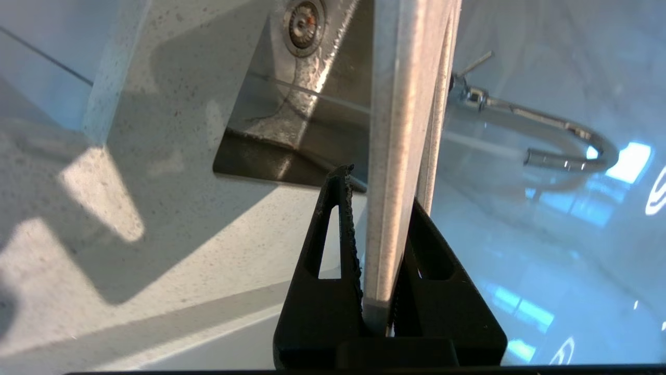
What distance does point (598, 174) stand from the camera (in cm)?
56.9

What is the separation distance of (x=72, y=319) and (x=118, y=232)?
8.2 cm

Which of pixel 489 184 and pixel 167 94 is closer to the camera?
pixel 167 94

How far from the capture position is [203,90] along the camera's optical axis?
28.0 centimetres

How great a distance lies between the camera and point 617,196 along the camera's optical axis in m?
0.558

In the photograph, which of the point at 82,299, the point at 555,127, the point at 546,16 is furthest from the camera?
the point at 546,16

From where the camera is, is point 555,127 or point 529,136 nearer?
point 555,127

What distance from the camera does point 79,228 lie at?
248 millimetres

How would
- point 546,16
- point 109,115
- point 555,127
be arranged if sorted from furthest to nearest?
point 546,16 > point 555,127 > point 109,115

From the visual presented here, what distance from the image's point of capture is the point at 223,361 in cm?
35.4

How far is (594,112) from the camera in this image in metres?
0.572

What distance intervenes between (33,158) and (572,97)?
73.5cm

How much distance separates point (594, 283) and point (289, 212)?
541 millimetres

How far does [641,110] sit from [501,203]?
0.860ft

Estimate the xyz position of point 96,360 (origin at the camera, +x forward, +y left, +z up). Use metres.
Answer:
(0.273, 0.195, -0.142)

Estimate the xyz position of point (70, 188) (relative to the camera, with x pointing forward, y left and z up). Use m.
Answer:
(0.232, 0.183, 0.000)

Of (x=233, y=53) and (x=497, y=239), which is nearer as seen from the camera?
(x=233, y=53)

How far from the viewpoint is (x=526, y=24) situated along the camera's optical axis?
0.621 m

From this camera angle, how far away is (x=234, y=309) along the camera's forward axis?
41.2 centimetres

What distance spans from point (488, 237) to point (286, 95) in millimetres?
488

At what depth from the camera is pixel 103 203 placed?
0.254 m

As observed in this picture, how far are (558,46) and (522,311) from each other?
490mm

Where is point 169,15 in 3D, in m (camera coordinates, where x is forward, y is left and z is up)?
(0.235, 0.116, 0.122)
